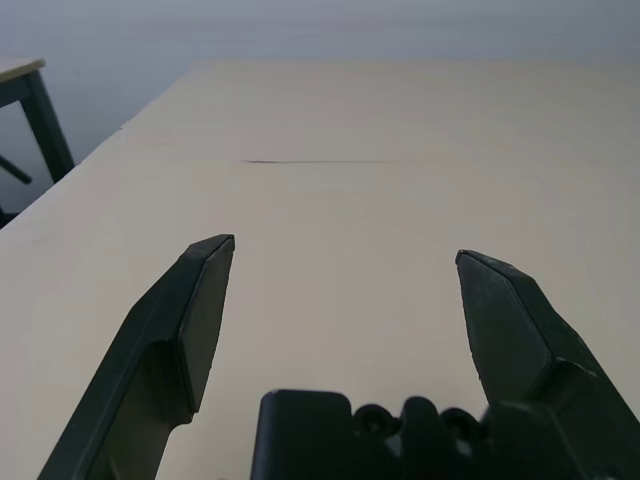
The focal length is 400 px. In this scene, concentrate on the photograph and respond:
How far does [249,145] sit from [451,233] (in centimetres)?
28.3

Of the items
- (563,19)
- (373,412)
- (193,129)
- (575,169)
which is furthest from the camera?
(563,19)

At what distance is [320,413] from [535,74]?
2.599 ft

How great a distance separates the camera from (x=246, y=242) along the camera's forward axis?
0.313m

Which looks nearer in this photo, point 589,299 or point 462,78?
point 589,299

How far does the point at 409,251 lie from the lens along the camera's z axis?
28.7 centimetres

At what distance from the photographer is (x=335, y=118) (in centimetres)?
55.2

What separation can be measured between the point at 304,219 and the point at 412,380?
17.6cm

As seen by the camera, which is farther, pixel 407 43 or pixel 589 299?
pixel 407 43

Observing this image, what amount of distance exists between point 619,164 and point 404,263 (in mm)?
265

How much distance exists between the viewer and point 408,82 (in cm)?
69.5

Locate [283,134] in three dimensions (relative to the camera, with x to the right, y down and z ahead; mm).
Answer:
(-46, -138, 507)

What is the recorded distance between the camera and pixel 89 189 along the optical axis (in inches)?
16.32

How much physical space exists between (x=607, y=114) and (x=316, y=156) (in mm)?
373

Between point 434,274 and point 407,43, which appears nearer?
point 434,274

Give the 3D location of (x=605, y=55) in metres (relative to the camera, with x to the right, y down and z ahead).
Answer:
(0.569, -0.372, 0.779)

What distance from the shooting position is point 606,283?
24.3 centimetres

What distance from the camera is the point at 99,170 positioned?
45.1cm

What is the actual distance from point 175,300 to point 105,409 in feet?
0.086

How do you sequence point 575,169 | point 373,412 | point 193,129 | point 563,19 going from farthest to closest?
point 563,19 > point 193,129 > point 575,169 > point 373,412

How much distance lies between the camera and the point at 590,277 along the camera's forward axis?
24.9cm

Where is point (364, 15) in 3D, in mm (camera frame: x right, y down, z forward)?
(90, -453, 783)

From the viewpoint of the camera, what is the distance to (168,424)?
0.085m
